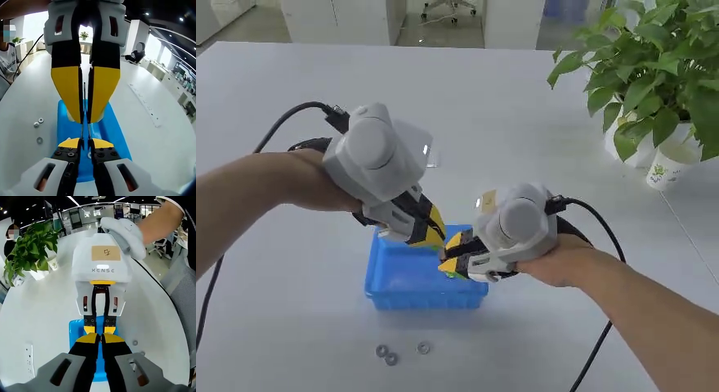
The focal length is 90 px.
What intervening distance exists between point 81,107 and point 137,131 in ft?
0.754

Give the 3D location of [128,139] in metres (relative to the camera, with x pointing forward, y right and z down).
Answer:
(0.204, 0.085, 0.111)

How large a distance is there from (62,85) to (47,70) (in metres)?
0.409

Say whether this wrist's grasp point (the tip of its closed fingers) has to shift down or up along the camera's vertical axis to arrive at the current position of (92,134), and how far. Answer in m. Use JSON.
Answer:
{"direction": "down", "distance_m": 0.021}

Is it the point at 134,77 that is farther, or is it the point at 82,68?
the point at 134,77

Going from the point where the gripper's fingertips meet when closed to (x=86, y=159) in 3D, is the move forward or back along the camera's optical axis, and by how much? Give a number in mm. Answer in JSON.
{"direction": "forward", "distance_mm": 19}

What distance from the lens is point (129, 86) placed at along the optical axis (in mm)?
431

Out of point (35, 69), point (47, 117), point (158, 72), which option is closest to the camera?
point (47, 117)

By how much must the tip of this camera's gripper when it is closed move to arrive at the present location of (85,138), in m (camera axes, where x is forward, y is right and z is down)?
(0.055, -0.015, 0.026)

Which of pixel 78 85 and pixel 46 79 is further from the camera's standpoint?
pixel 46 79

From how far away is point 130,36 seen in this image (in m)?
3.094

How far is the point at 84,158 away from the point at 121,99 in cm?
25.0

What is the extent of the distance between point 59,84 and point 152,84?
2.352 feet

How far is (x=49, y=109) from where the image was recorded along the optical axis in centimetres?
21.3

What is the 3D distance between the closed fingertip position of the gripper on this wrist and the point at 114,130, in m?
0.070

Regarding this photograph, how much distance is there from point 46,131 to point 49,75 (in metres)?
0.273

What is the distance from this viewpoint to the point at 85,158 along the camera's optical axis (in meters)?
0.144

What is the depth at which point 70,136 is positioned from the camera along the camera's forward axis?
0.172 meters

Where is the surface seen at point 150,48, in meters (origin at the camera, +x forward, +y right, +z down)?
(3.170, 2.709, -2.425)

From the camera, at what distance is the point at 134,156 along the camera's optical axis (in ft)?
0.553

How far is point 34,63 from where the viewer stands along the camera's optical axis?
0.419 m

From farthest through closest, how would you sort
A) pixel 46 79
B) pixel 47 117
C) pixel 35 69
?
pixel 35 69, pixel 46 79, pixel 47 117

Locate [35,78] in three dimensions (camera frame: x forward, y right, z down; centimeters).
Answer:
(29.9, -26.8, -8.6)

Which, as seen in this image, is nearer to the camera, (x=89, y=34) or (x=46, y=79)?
(x=46, y=79)

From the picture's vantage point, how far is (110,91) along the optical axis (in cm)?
6.6

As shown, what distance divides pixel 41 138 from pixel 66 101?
15.8cm

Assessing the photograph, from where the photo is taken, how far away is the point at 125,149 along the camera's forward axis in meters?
0.133
